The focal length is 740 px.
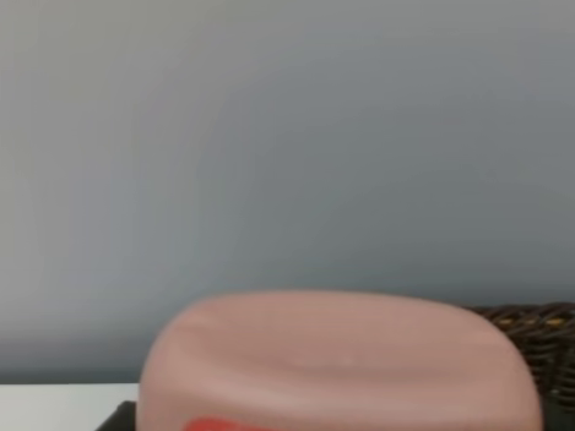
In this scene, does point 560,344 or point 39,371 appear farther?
point 39,371

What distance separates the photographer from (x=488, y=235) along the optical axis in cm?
36.3

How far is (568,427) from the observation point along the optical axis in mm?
103

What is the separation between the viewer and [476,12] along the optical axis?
25.4 centimetres

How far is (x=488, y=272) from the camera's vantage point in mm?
385

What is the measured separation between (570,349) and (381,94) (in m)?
0.15

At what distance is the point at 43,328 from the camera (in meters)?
0.40

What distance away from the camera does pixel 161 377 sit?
0.10 m

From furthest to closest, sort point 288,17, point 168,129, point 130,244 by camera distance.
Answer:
point 130,244
point 168,129
point 288,17

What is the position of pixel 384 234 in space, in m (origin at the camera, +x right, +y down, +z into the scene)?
(0.047, 0.009, 0.359)

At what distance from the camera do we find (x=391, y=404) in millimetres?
86

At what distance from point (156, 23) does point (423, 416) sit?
200 mm

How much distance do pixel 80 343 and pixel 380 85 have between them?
232mm

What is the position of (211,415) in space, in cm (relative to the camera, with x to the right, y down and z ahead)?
(-0.9, 2.4, 8.9)

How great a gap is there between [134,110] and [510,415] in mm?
223

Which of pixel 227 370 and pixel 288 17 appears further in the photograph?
pixel 288 17

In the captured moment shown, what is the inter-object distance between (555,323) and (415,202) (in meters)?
0.08

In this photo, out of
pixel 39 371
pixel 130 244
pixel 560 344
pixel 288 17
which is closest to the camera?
pixel 288 17

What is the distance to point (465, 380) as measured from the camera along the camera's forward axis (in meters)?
0.09

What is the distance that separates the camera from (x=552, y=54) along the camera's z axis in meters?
0.27

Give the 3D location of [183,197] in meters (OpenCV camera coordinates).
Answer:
(-0.046, -0.008, 0.330)

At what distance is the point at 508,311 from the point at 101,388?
20.9cm

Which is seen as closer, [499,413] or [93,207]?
[499,413]
